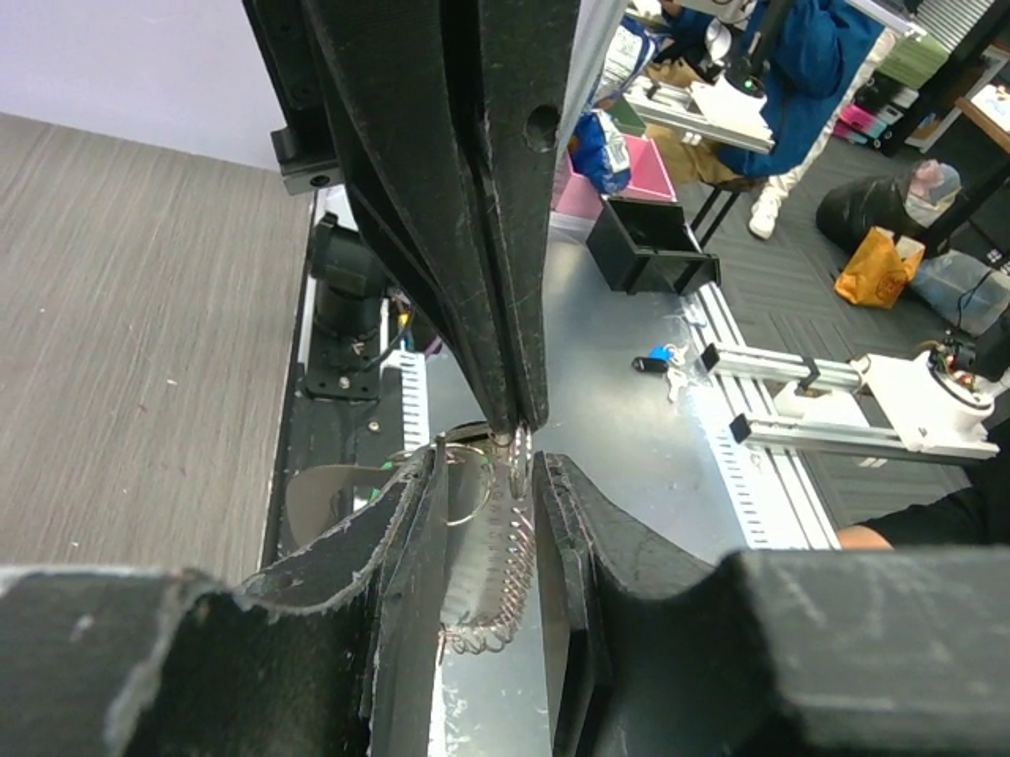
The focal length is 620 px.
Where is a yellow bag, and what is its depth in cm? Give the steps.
Pixel: (886, 261)
Opposite edges: (857, 304), (902, 237)
Size in pixels = √((902 - 857)² + (304 - 237)²) = 81 px
Physical size ≈ 34.0 cm
Distance = focal length × physical size / size in pixels = 620 × 34.0 / 81 = 260.2 cm
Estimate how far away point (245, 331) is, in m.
0.61
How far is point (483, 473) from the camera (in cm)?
17.1
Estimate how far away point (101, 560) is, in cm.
44.0
